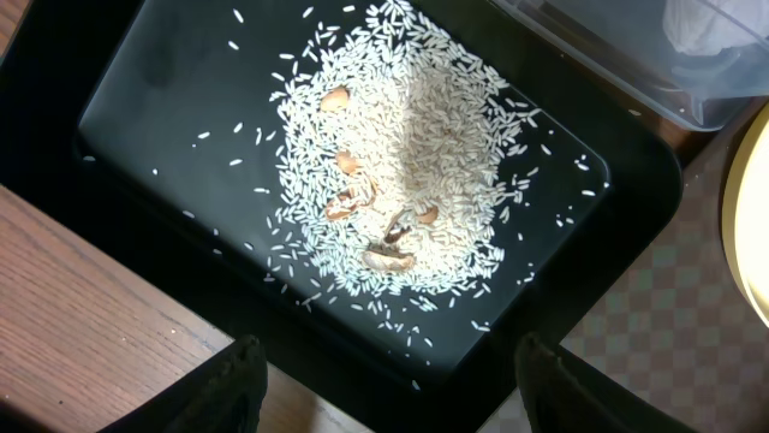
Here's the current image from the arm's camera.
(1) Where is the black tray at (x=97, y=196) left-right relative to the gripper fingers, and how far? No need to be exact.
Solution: 15 cm to the left
